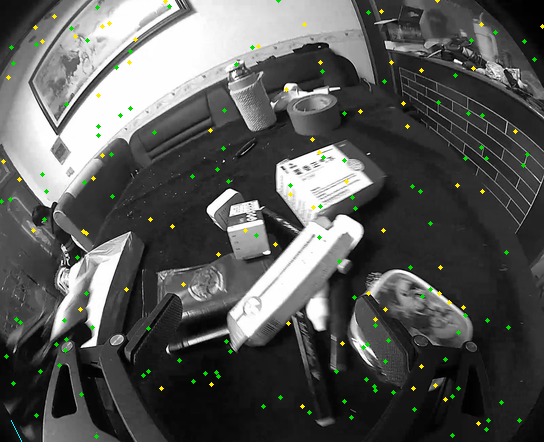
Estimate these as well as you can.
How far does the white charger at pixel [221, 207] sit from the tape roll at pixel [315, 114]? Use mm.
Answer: Roughly 255 millimeters in a straight line.
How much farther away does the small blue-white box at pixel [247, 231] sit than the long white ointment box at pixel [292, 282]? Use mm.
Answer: Around 33 millimeters deeper.
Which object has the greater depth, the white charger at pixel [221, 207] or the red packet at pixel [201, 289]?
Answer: The white charger is farther.
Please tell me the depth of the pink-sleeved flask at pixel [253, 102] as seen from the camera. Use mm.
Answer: Looks like 419 millimeters.
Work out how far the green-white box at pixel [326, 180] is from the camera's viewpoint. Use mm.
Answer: About 198 millimeters from the camera.
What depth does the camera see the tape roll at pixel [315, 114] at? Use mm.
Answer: It's roughly 343 millimeters from the lens.
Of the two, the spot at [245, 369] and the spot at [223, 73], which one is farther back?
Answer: The spot at [223, 73].
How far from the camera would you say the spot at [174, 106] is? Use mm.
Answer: Close to 1300 millimeters.
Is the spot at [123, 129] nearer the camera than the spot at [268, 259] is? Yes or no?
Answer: No.
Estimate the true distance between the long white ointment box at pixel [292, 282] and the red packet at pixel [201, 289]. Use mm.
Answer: Approximately 100 millimeters.
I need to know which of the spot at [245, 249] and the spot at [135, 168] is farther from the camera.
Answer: The spot at [135, 168] is further.
